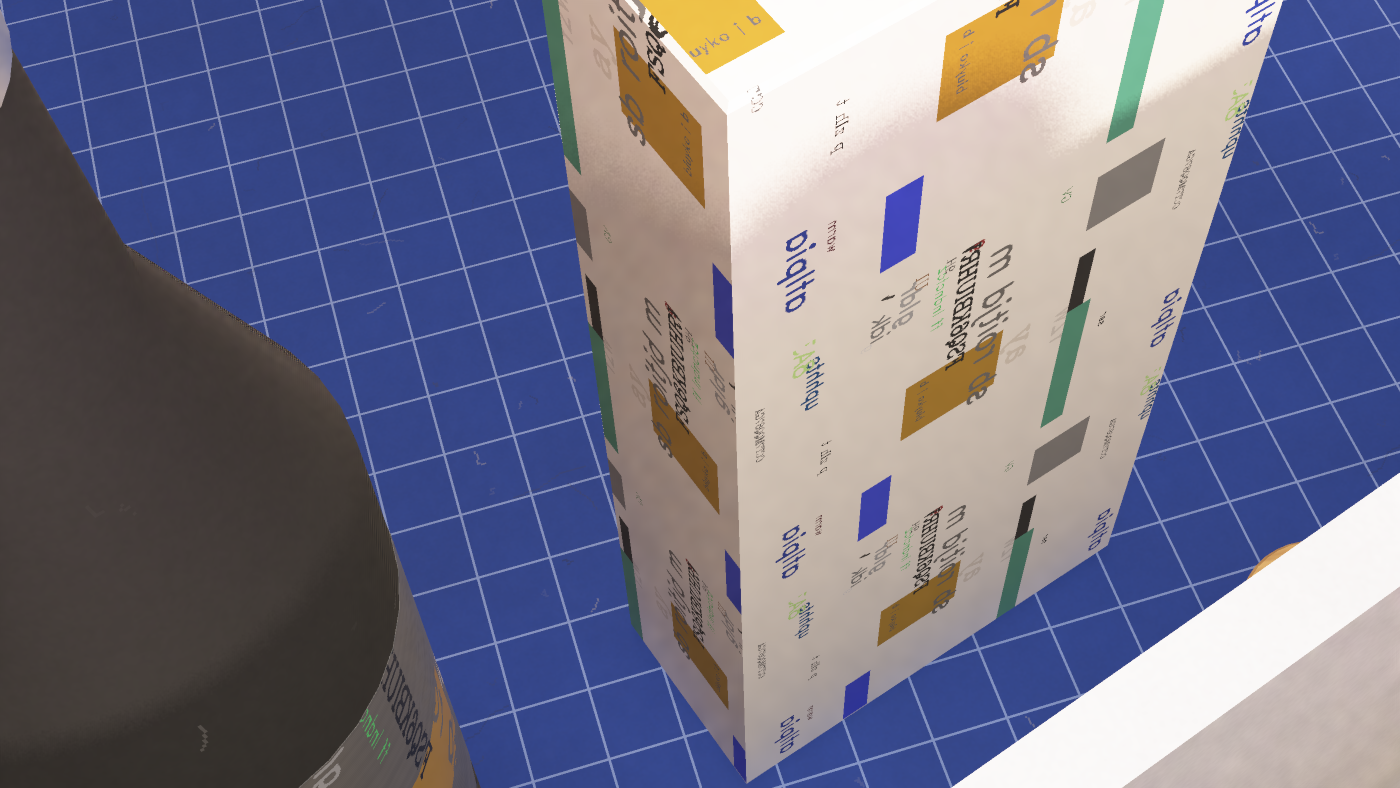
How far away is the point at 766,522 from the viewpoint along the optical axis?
0.878ft

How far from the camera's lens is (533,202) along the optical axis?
1.364 ft

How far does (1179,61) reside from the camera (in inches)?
9.39

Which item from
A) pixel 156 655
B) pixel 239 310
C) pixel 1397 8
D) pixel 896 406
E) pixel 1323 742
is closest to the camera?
pixel 156 655

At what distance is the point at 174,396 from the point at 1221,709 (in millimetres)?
102

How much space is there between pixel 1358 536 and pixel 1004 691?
0.589 ft

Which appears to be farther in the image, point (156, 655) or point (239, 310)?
point (239, 310)

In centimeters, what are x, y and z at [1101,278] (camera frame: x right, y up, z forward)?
(5.6, 1.6, 27.4)

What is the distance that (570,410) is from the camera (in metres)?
0.39

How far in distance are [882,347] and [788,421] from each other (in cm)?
1.5

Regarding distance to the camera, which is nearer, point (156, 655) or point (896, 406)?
point (156, 655)

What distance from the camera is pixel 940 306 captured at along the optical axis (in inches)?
9.83

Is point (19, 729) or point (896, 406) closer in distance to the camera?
point (19, 729)

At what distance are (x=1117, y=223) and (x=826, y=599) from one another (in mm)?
77

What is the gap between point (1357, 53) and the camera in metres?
0.43

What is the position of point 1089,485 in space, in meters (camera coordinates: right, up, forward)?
(0.067, -0.016, 0.337)

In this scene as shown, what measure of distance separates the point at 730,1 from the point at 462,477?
199 mm

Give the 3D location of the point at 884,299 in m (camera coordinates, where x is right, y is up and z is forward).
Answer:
(0.022, 0.011, 0.239)

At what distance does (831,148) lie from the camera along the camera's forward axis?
206 millimetres

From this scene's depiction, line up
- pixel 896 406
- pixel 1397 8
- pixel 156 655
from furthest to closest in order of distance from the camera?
pixel 1397 8
pixel 896 406
pixel 156 655

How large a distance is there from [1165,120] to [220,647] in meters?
0.13

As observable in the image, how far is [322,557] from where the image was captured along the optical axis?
0.21 meters

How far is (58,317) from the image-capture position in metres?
0.17
